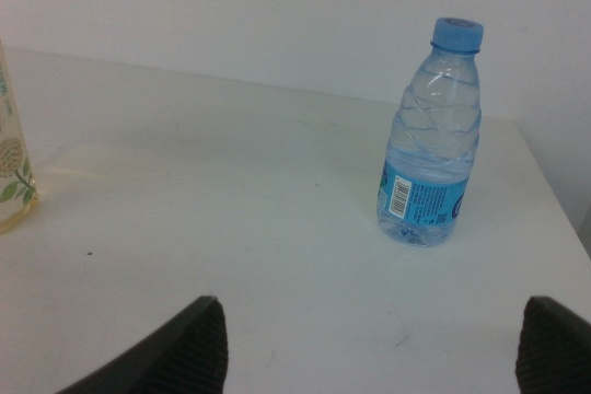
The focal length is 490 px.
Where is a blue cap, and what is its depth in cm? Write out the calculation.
Position in the image: (458, 33)
Endpoints: (434, 30), (481, 40)
Size in the image = √((481 - 434)² + (40 - 30)²) = 48 px
Actual size ≈ 2.9 cm
Distance = focal length × actual size / size in the image = 490 × 2.9 / 48 = 29.6 cm
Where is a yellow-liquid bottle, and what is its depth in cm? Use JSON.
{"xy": [18, 189], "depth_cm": 34.7}
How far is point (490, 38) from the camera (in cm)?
59.2
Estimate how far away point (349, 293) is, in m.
0.34
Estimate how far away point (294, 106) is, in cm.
58.9
